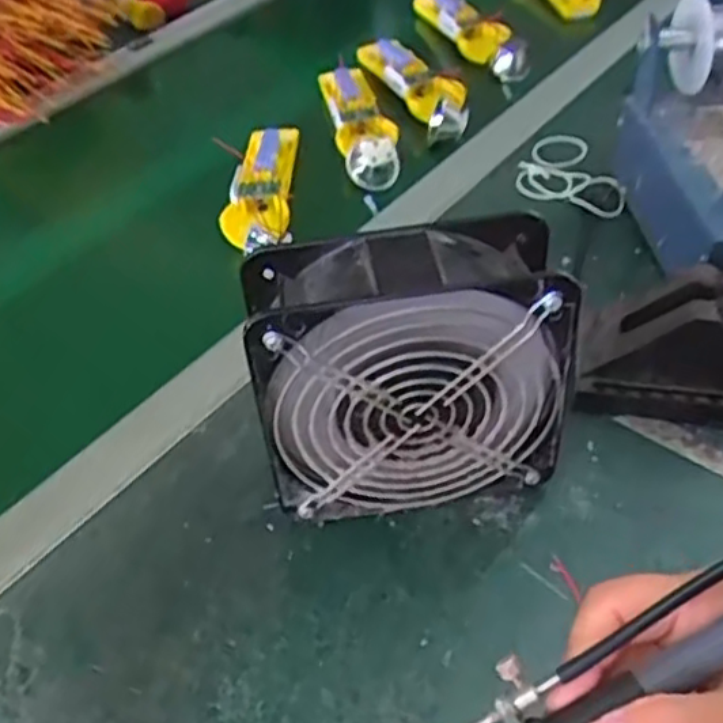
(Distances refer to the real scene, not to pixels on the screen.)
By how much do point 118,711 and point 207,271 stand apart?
2.817ft

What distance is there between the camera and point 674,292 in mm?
466

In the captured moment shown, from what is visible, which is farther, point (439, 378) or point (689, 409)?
point (689, 409)

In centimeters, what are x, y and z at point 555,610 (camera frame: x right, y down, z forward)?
(9.4, 12.2, 40.4)

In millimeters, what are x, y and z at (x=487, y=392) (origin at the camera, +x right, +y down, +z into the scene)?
(59, 14, 390)

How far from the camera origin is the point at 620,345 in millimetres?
476

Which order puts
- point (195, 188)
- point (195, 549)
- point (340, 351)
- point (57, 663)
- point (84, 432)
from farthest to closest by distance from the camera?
point (84, 432) > point (195, 188) > point (195, 549) > point (57, 663) > point (340, 351)

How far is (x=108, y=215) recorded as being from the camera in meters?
1.139

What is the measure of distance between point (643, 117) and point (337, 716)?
46.2cm

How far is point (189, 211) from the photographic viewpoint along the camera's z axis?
3.749 feet

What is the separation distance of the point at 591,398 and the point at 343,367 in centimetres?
18.9

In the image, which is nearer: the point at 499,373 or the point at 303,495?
the point at 499,373

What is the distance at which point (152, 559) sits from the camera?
43.8 centimetres

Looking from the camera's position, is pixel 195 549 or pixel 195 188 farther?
pixel 195 188

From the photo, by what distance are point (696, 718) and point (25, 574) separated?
337 millimetres

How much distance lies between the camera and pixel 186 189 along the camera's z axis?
1123mm

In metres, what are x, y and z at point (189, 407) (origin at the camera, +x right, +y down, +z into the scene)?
(-0.106, 0.028, 0.508)

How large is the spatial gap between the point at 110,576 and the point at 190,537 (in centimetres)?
4.5

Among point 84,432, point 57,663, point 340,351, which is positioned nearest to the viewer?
point 340,351

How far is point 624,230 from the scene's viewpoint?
24.15 inches

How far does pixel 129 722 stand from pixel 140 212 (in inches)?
34.42

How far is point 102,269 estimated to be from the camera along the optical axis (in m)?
1.176

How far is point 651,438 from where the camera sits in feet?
1.566
